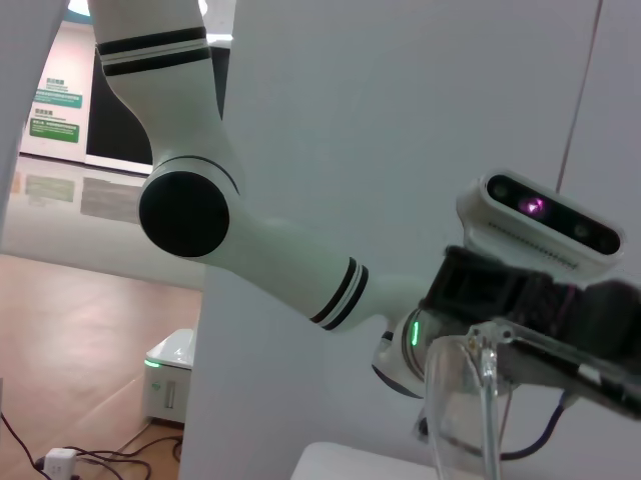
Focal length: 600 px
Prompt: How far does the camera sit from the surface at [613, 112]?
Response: The z-distance from the camera to the surface at [613, 112] is 64.1 centimeters.

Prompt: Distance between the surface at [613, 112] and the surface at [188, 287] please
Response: The distance separating the surface at [613, 112] and the surface at [188, 287] is roughly 339.5 centimeters.

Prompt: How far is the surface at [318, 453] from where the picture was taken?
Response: In camera coordinates, the surface at [318, 453] has a depth of 73.9 centimeters.

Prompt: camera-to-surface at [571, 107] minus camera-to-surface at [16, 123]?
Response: The depth of the surface at [571, 107] exceeds that of the surface at [16, 123] by 37.8 centimeters.

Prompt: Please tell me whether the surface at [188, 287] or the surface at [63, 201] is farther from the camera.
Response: When the surface at [188, 287] and the surface at [63, 201] are compared by camera distance, the farther is the surface at [63, 201].

